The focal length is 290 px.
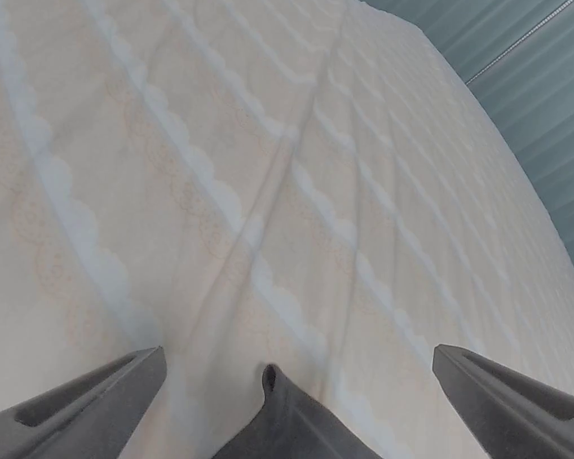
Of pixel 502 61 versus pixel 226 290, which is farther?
pixel 502 61

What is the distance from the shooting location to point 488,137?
72.6 cm

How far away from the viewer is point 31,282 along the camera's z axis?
0.329ft

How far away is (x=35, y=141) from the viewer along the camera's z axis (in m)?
0.12

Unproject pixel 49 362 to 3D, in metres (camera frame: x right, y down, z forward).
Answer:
(-0.096, 0.055, 0.094)

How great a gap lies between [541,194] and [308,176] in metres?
1.58

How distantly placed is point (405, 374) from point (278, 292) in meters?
0.12

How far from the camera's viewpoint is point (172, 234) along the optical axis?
0.476ft

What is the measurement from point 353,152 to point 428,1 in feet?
4.73

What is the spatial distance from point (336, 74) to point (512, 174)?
733 mm

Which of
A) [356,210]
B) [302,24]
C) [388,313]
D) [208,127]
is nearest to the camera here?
[208,127]

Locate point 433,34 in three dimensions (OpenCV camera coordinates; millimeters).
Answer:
(711, -936, 1143)

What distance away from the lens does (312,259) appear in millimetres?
190

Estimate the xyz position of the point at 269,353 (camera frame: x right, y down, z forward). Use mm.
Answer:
(-10, 66, 149)

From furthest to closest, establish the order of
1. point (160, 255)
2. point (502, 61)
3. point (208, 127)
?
1. point (502, 61)
2. point (208, 127)
3. point (160, 255)

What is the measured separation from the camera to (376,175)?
27.5 cm

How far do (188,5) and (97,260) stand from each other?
0.26 meters

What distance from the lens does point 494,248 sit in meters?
0.39

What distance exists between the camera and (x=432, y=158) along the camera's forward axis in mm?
379

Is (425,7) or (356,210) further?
(425,7)

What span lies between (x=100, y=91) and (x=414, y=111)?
0.43 meters

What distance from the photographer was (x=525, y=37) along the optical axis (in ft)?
2.96

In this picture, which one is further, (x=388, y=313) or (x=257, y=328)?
(x=388, y=313)
